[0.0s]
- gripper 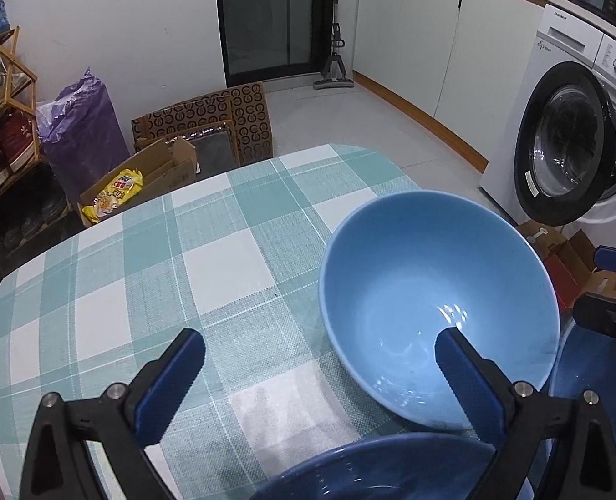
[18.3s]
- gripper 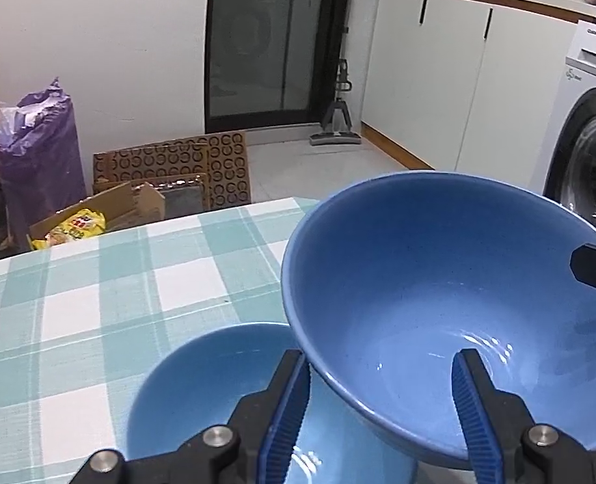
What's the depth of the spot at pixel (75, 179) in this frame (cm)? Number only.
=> 98.0
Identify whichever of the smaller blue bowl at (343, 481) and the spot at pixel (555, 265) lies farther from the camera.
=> smaller blue bowl at (343, 481)
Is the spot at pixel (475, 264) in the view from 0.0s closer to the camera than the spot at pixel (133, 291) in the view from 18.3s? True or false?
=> True.
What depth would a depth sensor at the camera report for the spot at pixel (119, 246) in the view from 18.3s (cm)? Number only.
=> 50.9
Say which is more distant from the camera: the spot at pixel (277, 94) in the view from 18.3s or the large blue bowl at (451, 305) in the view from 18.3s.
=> spot at pixel (277, 94) in the view from 18.3s
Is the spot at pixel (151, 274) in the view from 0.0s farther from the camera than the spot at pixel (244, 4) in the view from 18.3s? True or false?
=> False.
